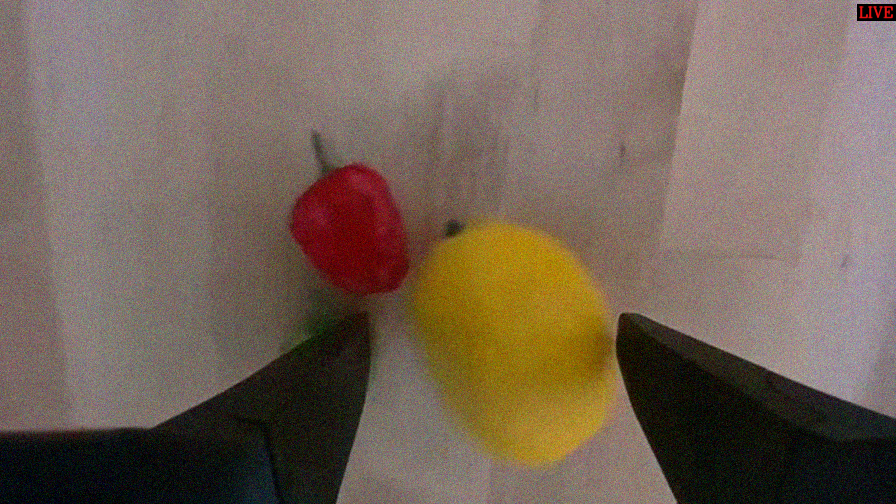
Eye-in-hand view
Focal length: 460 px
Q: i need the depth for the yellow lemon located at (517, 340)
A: 10.6 centimeters
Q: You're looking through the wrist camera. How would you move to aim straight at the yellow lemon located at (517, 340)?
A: right 0.5 centimeters, down 0.0 centimeters
